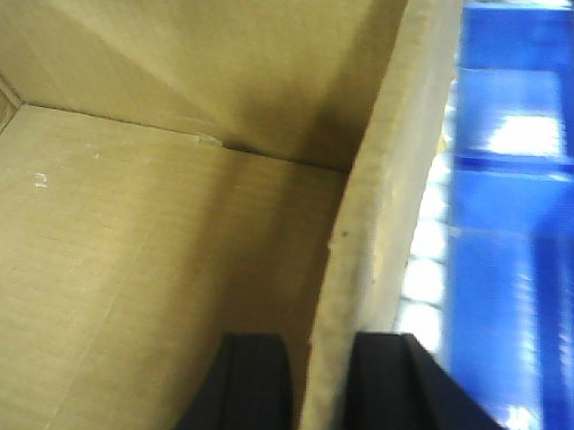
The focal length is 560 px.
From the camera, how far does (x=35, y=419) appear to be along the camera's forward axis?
297 mm

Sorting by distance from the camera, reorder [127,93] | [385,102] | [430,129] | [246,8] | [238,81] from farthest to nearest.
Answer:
1. [127,93]
2. [238,81]
3. [246,8]
4. [430,129]
5. [385,102]

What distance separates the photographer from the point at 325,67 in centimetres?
27.1

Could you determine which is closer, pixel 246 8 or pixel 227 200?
pixel 246 8

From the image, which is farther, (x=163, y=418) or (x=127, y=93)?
(x=127, y=93)

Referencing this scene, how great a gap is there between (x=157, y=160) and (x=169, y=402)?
5.58 inches

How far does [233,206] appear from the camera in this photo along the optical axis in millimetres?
331

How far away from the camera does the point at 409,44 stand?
0.12 m

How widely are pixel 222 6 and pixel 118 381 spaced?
19.0cm

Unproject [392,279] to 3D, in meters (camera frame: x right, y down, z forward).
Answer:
(0.034, 0.021, 0.177)

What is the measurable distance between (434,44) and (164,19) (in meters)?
0.18

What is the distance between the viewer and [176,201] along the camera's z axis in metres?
0.34

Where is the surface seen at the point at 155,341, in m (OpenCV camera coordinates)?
(-0.068, 0.066, 0.295)

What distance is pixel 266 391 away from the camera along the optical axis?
91 millimetres

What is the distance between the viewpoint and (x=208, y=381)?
0.10 m

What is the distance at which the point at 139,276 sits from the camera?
0.32m

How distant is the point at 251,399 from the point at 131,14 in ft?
0.82

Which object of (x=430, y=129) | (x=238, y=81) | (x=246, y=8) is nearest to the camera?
(x=430, y=129)

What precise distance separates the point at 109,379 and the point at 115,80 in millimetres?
180

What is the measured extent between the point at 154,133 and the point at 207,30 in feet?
0.34

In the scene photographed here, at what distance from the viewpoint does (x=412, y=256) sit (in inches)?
15.09

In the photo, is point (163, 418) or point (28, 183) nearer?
point (163, 418)

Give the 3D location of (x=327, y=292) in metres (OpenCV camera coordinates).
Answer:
(0.007, 0.014, 0.099)
